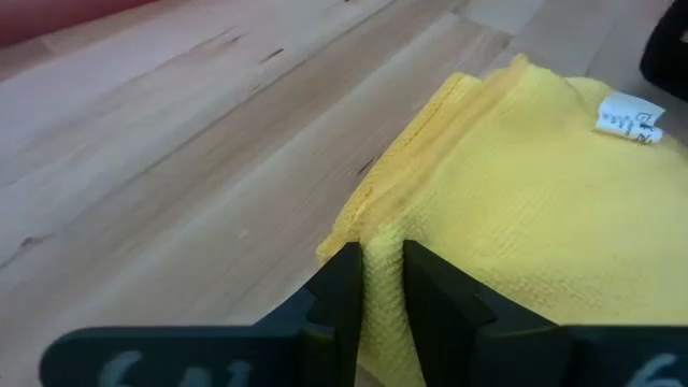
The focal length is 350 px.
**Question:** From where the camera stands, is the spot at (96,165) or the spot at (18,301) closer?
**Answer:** spot at (18,301)

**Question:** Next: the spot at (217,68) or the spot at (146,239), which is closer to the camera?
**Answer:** spot at (146,239)

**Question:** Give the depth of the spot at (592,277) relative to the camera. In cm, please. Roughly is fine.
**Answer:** 10

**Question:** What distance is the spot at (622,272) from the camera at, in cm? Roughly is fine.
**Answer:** 10

